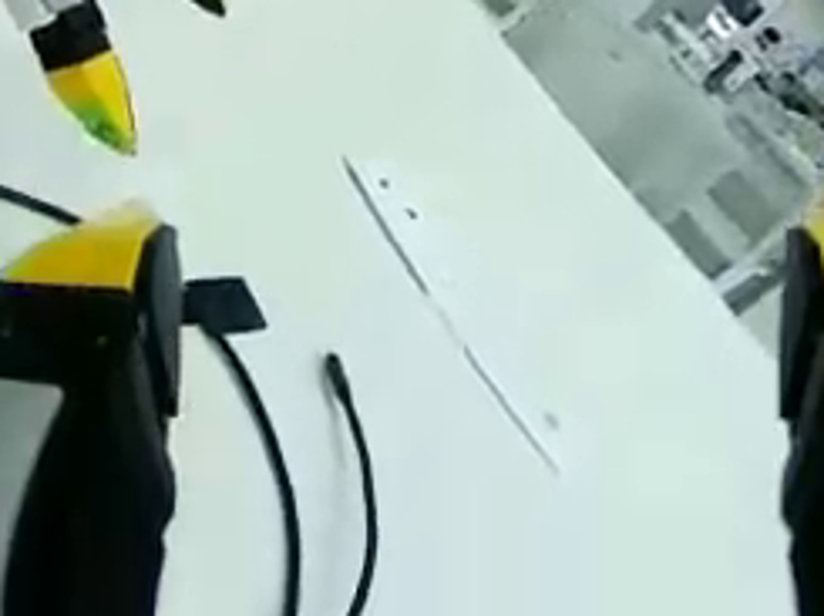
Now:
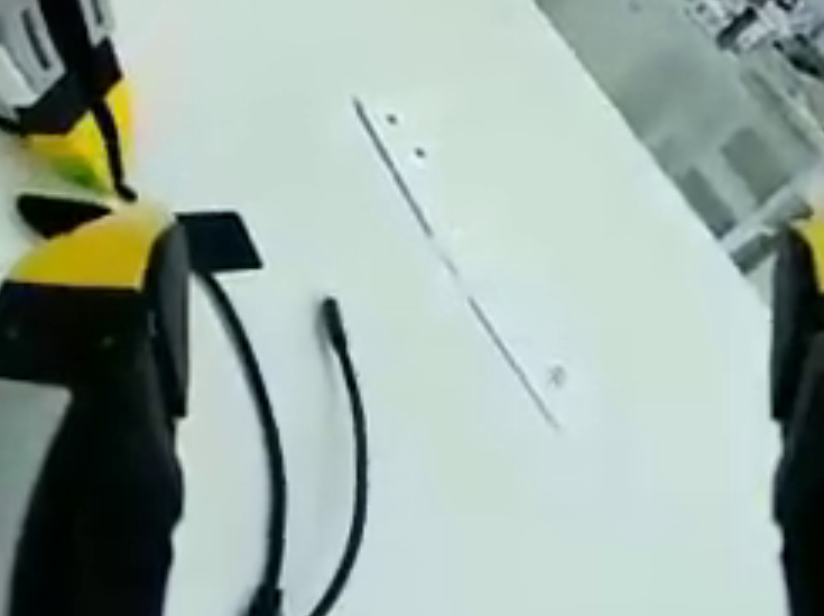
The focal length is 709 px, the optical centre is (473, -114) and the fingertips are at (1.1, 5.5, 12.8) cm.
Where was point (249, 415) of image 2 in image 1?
[261, 465]
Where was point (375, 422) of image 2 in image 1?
[380, 469]
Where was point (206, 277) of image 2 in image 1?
[216, 337]
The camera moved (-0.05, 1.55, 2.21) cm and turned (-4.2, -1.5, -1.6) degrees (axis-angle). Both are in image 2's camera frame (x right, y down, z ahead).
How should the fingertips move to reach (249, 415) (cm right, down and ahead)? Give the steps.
Same point in image 1: (261, 465)
Lens distortion: too large to triangulate
Depth by eye ≈ 23.1 cm
Right of the camera ≈ -9.6 cm
Down from the camera ≈ 22.7 cm
Offset = (right, down, depth) - fingertips = (-9.6, 22.7, 23.1) - (1.1, 5.5, 12.8) = (-10.7, 17.2, 10.3) cm
Between the fingers? no
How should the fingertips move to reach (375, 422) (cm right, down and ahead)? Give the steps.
Same point in image 1: (380, 469)
Lens distortion: too large to triangulate
Depth by eye ≈ 27.5 cm
Right of the camera ≈ -4.8 cm
Down from the camera ≈ 26.5 cm
Offset = (right, down, depth) - fingertips = (-4.8, 26.5, 27.5) - (1.1, 5.5, 12.8) = (-5.9, 21.0, 14.7) cm
Between the fingers? no
